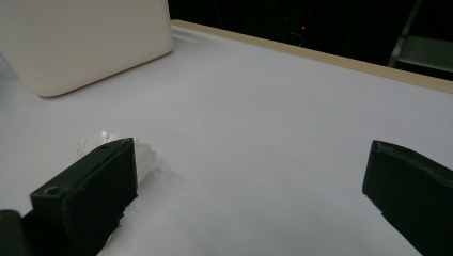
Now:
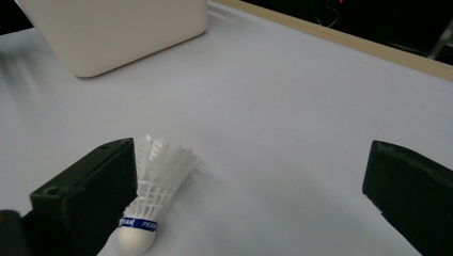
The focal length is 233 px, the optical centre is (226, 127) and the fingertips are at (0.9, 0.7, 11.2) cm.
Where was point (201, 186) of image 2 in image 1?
[163, 183]
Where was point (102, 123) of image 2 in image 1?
[65, 135]
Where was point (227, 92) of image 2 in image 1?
[191, 101]
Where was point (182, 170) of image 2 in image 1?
[146, 169]
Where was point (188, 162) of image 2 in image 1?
[151, 162]
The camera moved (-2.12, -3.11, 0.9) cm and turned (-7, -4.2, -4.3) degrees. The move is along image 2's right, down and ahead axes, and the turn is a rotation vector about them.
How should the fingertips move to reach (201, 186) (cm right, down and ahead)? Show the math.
In image 1: (163, 183)
Lens distortion: small
Without the rotation = (163, 183) rotated by (7, 4.2, 4.3) degrees = (179, 149)
Shift in y = 149 − 186 = -37 px
Pixels from centre = 149 − 127 = 22 px
Depth = (focal length × move down − pixels from centre × move ahead) ÷ shift = (233 × (-3.11) − 22 × 0.9) ÷ (-37) = (-724.63 − 19.8) ÷ (-37) = -744.43 ÷ (-37) = 20.1 cm
Right of the camera = (x − centre x) × depth ÷ focal length = (201 − 226) × 20.1 ÷ 233 = -2.2 cm
Down from the camera = (y − centre y) × depth ÷ focal length = (186 − 127) × 20.1 ÷ 233 = 5.1 cm
From the fingertips = (right, down, depth) − fingertips = (-2.2, 5.1, 20.1) − (0.9, 0.7, 11.2) = (-3.1, 4.4, 8.9) cm
Between the fingers? no
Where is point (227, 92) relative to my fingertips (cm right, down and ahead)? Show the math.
In image 1: (191, 101)
Lens distortion: small
Without the rotation = (191, 101) rotated by (7, 4.2, 4.3) degrees = (211, 70)
Shift in y = 70 − 92 = -22 px
Pixels from centre = 70 − 127 = -57 px
Depth = (focal length × move down − pixels from centre × move ahead) ÷ shift = (233 × (-3.11) − (-57) × 0.9) ÷ (-22) = (-724.63 − (-51.3)) ÷ (-22) = -673.33 ÷ (-22) = 30.6 cm
Right of the camera = (x − centre x) × depth ÷ focal length = (227 − 226) × 30.6 ÷ 233 = 0.1 cm
Down from the camera = (y − centre y) × depth ÷ focal length = (92 − 127) × 30.6 ÷ 233 = -4.6 cm
From the fingertips = (right, down, depth) − fingertips = (0.1, -4.6, 30.6) − (0.9, 0.7, 11.2) = (-0.8, -5.3, 19.4) cm
Between the fingers? no
